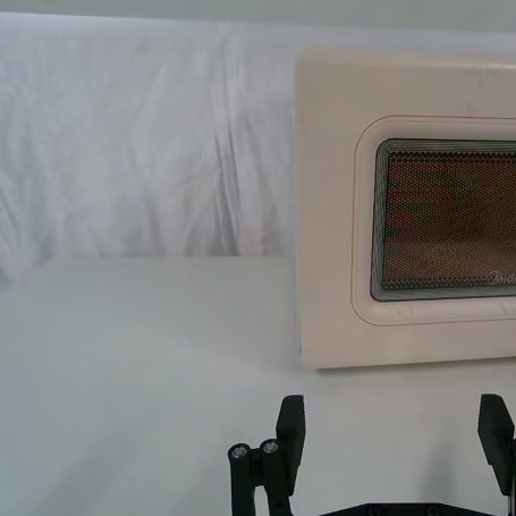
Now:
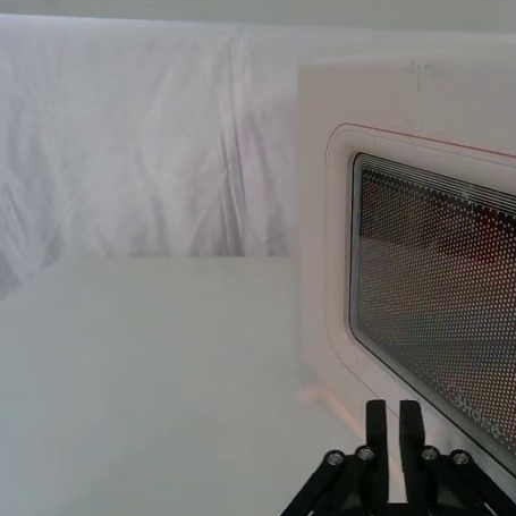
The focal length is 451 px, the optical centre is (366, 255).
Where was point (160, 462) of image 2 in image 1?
[151, 462]
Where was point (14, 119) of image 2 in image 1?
[5, 118]
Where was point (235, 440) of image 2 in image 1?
[227, 439]
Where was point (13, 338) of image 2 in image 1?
[3, 338]
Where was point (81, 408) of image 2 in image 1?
[71, 408]
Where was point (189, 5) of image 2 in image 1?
[183, 3]
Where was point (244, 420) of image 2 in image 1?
[237, 419]
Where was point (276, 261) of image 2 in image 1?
[270, 260]
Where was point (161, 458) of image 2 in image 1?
[152, 458]
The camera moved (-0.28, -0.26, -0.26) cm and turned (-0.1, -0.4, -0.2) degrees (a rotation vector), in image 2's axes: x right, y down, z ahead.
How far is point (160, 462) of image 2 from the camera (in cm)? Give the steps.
Match in image 1: (151, 462)
Lens distortion: small
With the camera's turn undone = (151, 462) rotated by (0.1, 0.4, 0.2) degrees = (154, 460)
Disparity in x = 154 - 160 = -6 px, too small to triangulate
Estimated depth ≈ 29.4 cm
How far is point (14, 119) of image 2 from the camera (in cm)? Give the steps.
Match in image 1: (5, 118)
Lens distortion: small
With the camera's turn undone = (5, 118) rotated by (0.1, 0.4, 0.2) degrees = (10, 117)
Disparity in x = 10 - 14 = -4 px, too small to triangulate
Estimated depth ≈ 59.3 cm
